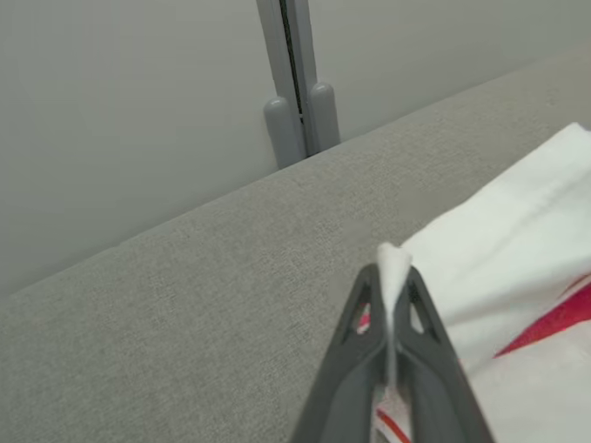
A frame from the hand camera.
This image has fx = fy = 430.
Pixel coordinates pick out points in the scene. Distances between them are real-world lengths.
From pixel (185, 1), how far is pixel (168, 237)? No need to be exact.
31 cm

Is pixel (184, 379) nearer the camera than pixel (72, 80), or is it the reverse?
Pixel (184, 379)

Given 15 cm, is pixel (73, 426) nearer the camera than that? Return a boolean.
False

